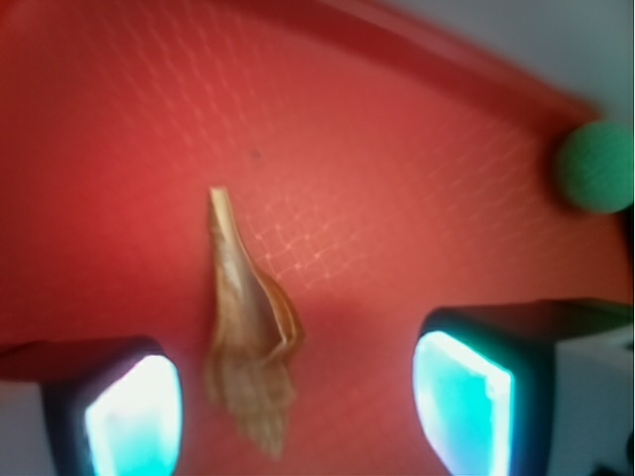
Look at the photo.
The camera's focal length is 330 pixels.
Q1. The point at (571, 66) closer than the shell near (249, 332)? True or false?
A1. False

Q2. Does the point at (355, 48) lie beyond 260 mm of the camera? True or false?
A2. False

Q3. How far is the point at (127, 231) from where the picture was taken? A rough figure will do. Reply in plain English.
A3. 111 mm, roughly.

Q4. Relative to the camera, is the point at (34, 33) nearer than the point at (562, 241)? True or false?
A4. True

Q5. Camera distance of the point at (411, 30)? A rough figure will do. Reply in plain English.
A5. About 129 mm.

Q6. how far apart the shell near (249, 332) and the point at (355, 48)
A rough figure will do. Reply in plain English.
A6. Close to 118 mm.

